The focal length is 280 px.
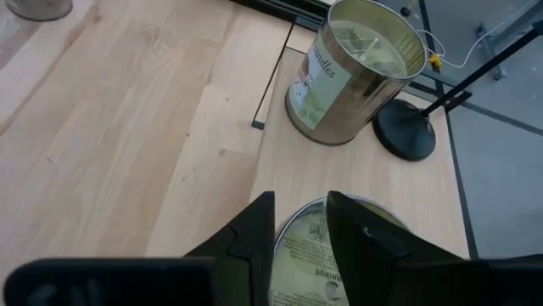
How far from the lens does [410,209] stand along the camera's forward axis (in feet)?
0.785

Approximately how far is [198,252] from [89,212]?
0.301 m

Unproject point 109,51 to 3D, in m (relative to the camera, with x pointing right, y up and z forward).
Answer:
(-0.234, 0.149, 0.397)

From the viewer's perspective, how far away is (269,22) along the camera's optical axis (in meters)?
0.526

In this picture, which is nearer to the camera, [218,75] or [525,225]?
[218,75]

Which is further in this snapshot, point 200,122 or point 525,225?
point 525,225

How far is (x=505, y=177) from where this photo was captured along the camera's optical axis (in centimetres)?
183.0

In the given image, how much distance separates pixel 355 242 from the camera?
0.255 feet

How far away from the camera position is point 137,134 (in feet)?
1.159

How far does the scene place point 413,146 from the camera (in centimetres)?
26.1

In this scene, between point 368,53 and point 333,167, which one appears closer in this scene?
point 368,53

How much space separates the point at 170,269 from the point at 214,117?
37.4cm

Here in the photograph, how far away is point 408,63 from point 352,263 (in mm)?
186

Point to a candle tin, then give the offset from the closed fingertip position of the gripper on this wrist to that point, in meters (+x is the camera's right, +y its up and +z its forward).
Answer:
(318,250), offset (0.023, -0.049, 0.089)

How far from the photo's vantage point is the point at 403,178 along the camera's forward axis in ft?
0.831

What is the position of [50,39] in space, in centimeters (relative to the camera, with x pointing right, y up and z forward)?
(-30.6, 15.9, 37.8)

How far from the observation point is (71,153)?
12.62 inches

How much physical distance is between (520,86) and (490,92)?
438 mm
